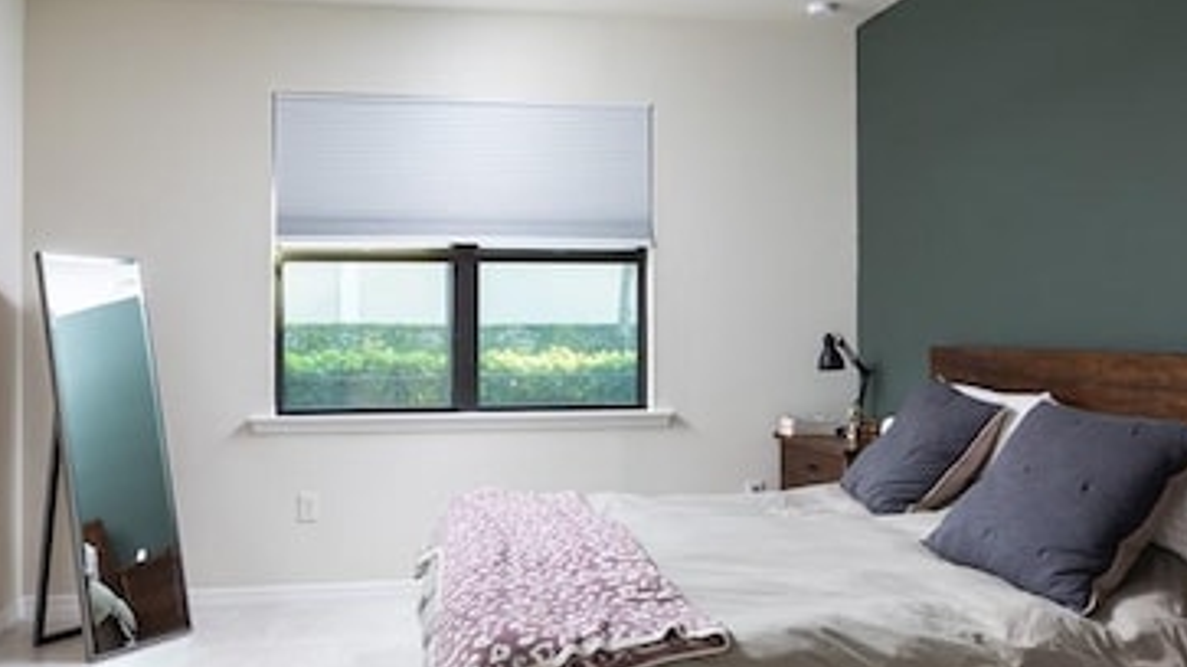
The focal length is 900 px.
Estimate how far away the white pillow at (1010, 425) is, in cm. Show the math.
Opposite edges: (957, 392), (1047, 392)
True size ≈ 29.3 cm
Apparent size = 1047 − 957 = 90 px
Depth = focal length × true size / apparent size = 900 × 29.3 / 90 = 293.0 cm
